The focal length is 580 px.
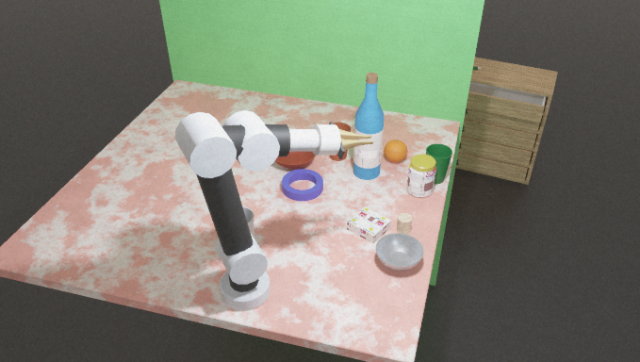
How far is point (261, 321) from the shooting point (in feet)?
4.010

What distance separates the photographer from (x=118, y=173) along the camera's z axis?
1639 millimetres

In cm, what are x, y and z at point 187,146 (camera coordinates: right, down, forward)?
(-22.4, -5.8, 99.3)

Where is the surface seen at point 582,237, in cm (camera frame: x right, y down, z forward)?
(116.3, 24.9, 254.1)

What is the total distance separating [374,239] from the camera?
140.6 cm

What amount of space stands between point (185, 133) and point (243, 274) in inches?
13.19

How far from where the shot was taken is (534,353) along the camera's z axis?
2056mm

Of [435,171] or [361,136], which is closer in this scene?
[361,136]

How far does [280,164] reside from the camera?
5.324 ft

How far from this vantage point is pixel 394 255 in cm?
137.0

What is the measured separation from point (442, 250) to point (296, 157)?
1.051 m

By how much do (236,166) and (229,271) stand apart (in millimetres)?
545

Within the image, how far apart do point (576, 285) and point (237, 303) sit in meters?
1.632

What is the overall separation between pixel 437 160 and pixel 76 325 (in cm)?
148.6

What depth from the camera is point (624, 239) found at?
8.285 feet

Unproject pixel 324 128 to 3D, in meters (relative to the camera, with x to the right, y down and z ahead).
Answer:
(0.010, -0.103, 1.148)

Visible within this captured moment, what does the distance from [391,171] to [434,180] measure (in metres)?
0.129

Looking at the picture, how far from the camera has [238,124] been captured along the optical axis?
3.556ft

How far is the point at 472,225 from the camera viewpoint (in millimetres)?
2605
